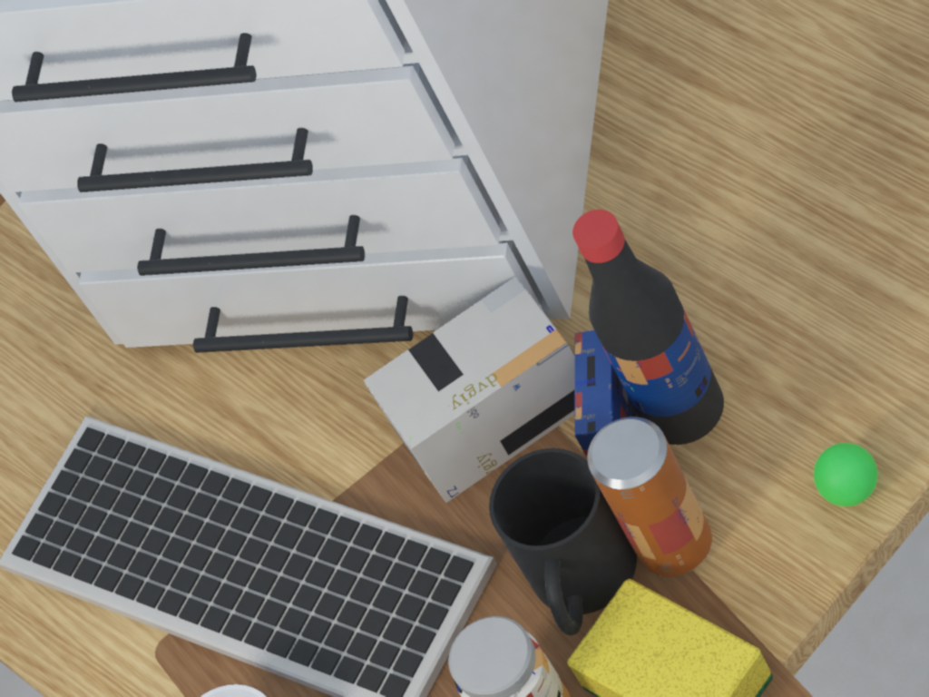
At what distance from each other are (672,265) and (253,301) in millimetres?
304

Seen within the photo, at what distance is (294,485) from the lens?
2264mm

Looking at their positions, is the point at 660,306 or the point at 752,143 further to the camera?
the point at 752,143

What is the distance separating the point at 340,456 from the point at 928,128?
19.04 inches

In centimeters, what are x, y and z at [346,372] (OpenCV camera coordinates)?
(-8.7, 1.8, 230.2)

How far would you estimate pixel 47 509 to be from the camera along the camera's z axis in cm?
229.6

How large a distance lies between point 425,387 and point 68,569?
0.303 metres

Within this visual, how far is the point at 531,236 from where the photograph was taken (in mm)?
2187

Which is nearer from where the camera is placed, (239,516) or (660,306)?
(660,306)

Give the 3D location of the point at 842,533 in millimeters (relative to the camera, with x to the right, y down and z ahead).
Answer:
(253, 124, 2110)

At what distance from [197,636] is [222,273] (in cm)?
26.0

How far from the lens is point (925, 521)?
304.3cm

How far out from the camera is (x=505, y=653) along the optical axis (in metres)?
2.026

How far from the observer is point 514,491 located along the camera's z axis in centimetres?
211.6

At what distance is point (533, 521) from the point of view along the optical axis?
7.060 feet

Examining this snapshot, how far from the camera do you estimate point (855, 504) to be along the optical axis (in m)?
2.101

